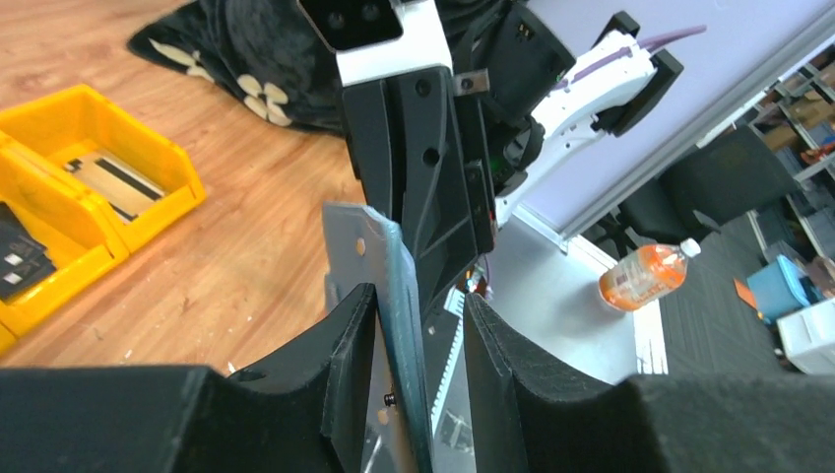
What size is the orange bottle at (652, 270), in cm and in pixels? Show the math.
Physical span ≈ 20.6 cm
Edge pixels: (602, 296), (699, 247)
Span in pixels = √((699 - 602)² + (296 - 247)²) = 109 px
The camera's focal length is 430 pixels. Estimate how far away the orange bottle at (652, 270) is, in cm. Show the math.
Depth = focal length × physical span / span in pixels = 430 × 20.6 / 109 = 81.3 cm
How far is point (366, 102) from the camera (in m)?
0.201
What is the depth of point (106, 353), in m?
0.424
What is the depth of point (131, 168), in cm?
54.1
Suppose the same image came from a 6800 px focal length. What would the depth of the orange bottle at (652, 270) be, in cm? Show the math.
Depth = focal length × physical span / span in pixels = 6800 × 20.6 / 109 = 1285.1 cm
